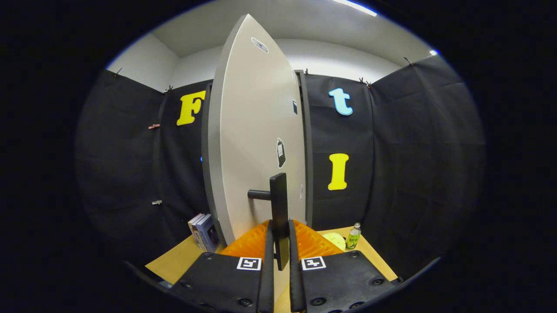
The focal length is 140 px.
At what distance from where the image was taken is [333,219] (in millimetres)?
796

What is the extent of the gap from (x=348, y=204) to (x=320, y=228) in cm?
24.6

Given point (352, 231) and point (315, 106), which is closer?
point (352, 231)

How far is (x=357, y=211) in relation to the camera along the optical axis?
790 mm

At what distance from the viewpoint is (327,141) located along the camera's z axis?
76.7 centimetres

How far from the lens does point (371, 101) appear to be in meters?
0.750

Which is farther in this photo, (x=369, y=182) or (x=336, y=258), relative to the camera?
(x=369, y=182)

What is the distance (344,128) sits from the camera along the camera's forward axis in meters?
0.765

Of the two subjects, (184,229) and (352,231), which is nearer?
(352,231)

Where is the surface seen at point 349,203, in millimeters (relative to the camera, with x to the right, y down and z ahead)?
(418, 294, 788)

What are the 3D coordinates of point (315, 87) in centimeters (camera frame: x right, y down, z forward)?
(20.4, -52.5, 74.1)

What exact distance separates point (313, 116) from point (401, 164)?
2.018ft

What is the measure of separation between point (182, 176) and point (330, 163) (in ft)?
3.096

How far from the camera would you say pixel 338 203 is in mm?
789

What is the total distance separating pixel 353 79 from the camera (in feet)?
2.548

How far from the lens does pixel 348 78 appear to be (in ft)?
2.553

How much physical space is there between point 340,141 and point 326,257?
0.795 meters

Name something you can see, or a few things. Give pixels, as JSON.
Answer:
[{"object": "shoe cabinet door", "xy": [257, 143]}]
